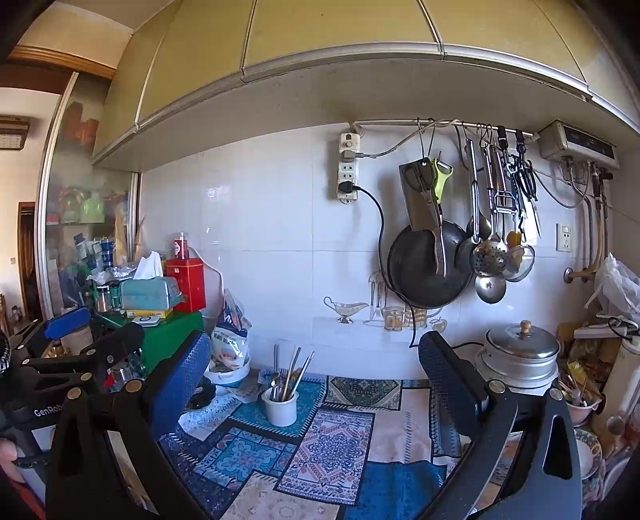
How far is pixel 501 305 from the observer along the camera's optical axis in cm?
57.1

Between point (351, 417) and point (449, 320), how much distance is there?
15.70 inches

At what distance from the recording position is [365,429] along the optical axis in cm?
55.4

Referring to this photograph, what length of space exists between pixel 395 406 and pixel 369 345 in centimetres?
21.9

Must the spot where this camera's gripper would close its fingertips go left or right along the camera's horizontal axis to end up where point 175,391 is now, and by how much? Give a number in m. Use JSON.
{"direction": "left", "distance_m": 0.061}

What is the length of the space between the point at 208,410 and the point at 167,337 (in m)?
0.26

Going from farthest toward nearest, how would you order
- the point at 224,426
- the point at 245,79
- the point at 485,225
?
the point at 224,426
the point at 485,225
the point at 245,79

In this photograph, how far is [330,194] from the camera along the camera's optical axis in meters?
0.69

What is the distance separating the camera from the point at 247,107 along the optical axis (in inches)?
20.72

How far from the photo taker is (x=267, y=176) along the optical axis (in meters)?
0.74

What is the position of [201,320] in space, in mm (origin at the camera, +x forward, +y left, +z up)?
(819, 404, -202)

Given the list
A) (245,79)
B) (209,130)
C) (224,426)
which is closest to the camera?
(245,79)

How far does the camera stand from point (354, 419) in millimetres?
601

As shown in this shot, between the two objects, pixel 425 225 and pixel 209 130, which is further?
pixel 209 130

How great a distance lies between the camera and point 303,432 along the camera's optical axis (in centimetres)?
55.0

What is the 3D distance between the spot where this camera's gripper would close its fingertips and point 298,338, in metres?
0.68

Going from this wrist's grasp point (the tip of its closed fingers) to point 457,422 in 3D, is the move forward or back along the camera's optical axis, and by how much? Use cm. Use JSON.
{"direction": "back", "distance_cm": 5.7}

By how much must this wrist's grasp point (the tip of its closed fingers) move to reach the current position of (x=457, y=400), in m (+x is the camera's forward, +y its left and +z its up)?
(-0.052, -0.058, -0.020)

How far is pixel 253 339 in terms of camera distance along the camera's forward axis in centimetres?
83.0

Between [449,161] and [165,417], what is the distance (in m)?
0.75

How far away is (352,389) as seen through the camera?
28.11 inches

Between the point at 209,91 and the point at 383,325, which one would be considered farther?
the point at 383,325

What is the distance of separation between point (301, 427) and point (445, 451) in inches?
15.45

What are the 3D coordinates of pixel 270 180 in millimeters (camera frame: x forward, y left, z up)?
(743, 134, 267)

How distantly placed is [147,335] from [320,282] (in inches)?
21.72

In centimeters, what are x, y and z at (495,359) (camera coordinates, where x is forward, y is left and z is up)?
(43.3, -43.0, -22.3)
